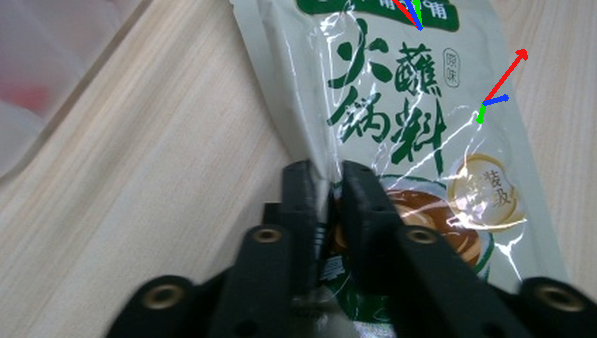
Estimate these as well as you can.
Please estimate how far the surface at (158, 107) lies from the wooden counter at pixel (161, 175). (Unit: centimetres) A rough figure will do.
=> 3
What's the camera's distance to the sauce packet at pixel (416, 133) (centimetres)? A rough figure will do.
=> 10
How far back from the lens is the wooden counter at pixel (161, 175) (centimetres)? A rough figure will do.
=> 12
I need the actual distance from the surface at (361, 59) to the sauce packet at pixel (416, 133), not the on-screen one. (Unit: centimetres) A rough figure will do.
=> 3
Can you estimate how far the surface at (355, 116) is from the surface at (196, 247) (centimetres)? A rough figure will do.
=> 7
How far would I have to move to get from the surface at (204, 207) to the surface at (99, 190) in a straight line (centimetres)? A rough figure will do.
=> 4
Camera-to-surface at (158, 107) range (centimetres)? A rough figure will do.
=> 12
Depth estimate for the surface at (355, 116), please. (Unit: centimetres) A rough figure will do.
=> 10
